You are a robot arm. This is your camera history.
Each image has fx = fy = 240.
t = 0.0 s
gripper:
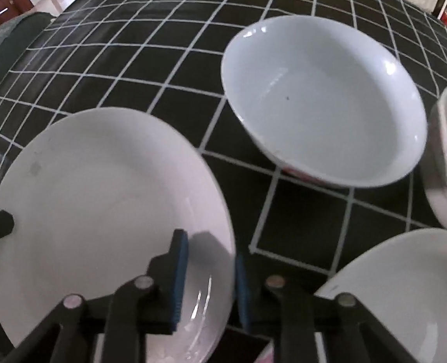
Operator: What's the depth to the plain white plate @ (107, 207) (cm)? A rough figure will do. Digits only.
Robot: 14
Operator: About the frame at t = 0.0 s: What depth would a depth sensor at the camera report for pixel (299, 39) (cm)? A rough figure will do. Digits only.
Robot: 13
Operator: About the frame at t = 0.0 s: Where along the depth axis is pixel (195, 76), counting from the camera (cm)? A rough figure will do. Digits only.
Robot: 18
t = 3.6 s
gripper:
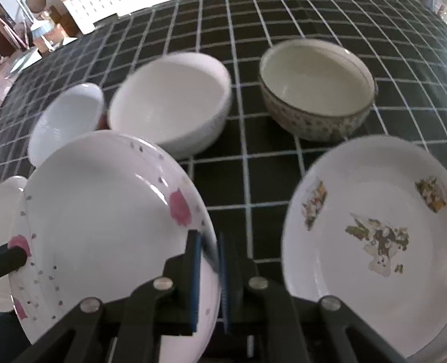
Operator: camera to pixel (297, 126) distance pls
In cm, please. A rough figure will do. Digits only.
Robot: 18
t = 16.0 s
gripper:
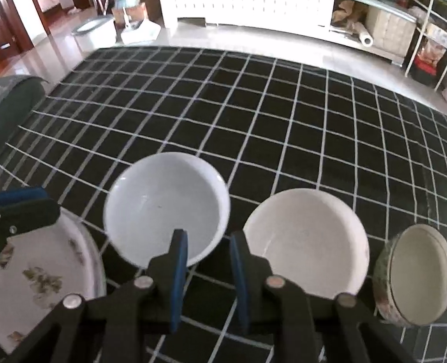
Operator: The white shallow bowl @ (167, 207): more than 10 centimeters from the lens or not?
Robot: yes
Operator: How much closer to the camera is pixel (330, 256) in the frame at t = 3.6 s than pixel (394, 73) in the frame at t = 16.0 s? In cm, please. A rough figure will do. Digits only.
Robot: 100
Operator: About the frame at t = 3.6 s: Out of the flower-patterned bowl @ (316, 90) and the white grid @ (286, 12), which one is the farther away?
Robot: white grid
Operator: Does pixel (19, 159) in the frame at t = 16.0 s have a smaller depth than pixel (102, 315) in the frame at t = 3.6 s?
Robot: no
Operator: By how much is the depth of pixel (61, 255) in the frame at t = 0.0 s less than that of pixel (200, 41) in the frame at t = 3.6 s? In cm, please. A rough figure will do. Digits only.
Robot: 18
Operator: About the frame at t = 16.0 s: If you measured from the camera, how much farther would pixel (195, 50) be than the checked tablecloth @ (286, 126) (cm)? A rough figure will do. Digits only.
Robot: 12
